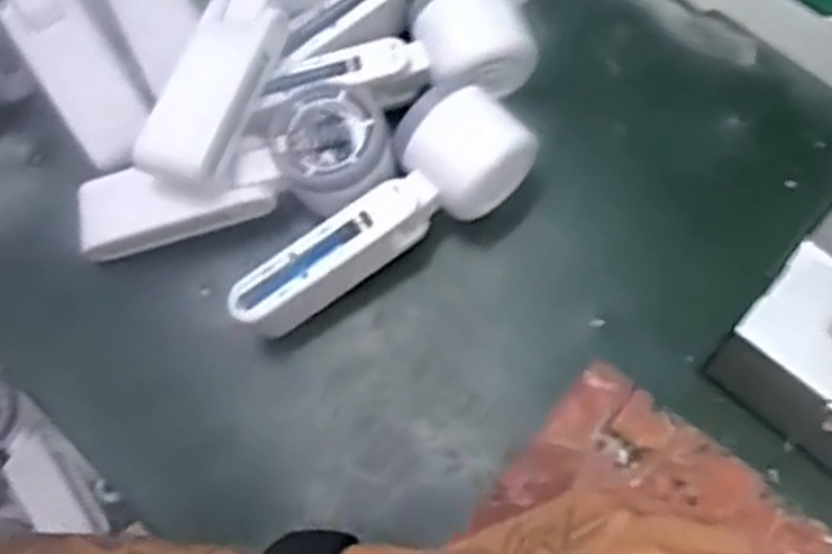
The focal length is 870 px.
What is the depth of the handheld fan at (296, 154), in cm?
45.3
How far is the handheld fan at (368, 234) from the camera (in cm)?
44.1
